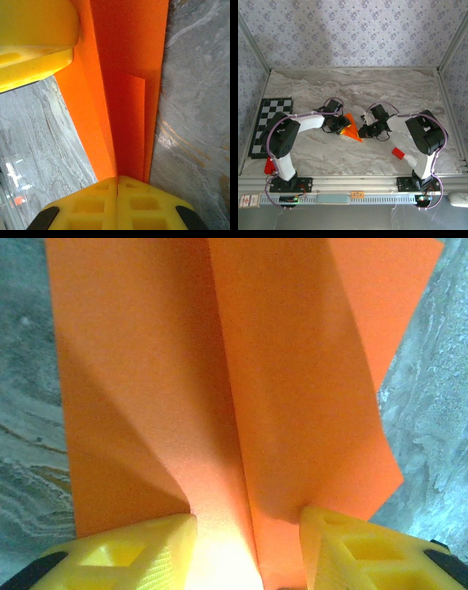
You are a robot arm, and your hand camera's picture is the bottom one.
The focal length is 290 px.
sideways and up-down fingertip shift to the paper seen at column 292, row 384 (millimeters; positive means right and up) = +14, +44
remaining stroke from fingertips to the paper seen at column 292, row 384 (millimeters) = 8
